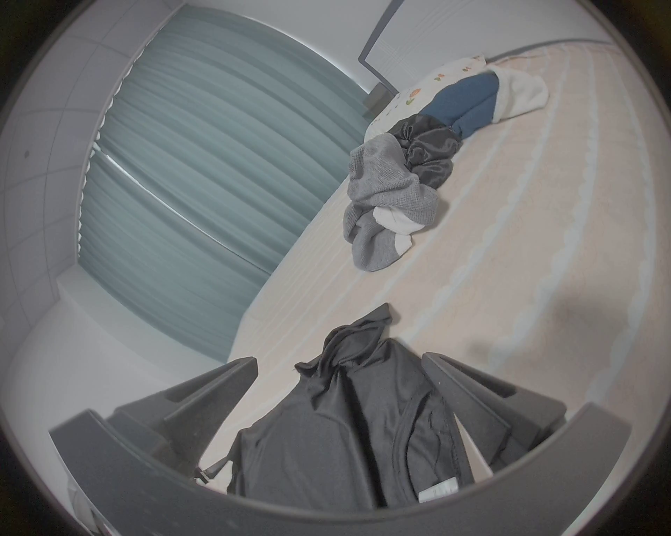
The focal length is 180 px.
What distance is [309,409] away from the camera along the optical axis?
20.0 cm

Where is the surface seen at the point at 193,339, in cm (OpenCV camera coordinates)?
(-173.5, 86.7, 178.5)

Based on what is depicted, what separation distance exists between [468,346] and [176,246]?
198.1cm

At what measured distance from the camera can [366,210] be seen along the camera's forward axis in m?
0.339

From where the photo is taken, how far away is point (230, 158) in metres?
1.121

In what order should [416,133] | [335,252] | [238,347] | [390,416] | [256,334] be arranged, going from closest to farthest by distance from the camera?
[390,416] → [416,133] → [335,252] → [256,334] → [238,347]

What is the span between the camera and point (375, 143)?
0.894ft

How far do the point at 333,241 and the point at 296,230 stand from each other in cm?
102.0

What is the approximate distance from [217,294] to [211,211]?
31.78 inches

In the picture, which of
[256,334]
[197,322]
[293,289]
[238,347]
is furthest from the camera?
[197,322]

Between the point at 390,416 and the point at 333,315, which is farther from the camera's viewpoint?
the point at 333,315

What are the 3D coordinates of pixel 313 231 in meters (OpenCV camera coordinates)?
(-0.107, -0.184, 0.880)

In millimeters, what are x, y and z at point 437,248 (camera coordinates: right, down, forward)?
(125, -24, 203)

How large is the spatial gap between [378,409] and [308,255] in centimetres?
57.4

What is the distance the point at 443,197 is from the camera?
9.40 inches

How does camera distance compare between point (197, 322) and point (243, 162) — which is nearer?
point (243, 162)

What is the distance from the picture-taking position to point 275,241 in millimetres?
1476

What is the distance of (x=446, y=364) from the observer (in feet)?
0.236

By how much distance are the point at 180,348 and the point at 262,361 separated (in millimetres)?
2324

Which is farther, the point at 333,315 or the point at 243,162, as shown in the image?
the point at 243,162

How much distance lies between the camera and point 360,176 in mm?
308

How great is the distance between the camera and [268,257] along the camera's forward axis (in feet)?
5.018

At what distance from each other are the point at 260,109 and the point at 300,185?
674 millimetres
